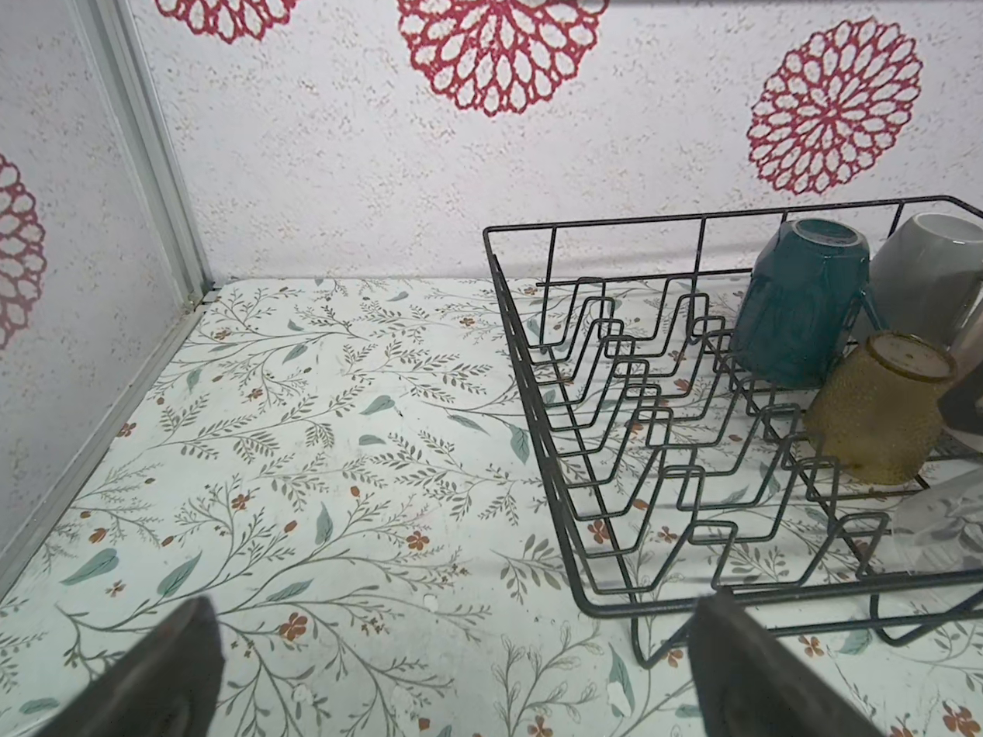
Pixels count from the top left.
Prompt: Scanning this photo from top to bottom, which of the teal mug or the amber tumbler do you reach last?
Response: The amber tumbler.

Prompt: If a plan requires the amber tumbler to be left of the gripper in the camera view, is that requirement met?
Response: No.

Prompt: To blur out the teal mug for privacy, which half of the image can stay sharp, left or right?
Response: Left.

